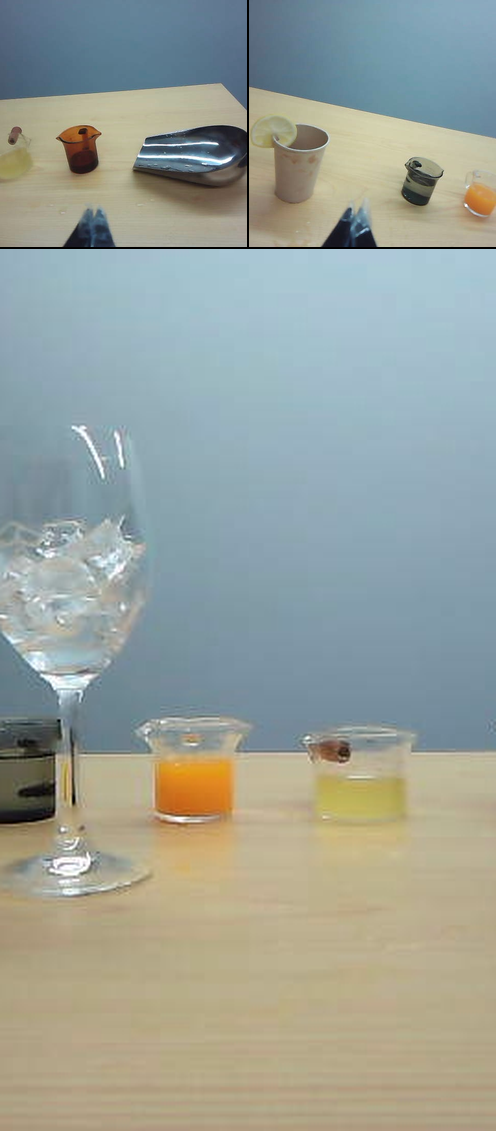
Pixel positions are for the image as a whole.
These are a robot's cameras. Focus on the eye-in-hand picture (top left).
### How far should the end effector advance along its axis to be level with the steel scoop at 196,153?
approx. 22.2 centimeters

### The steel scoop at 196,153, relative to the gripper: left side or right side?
right

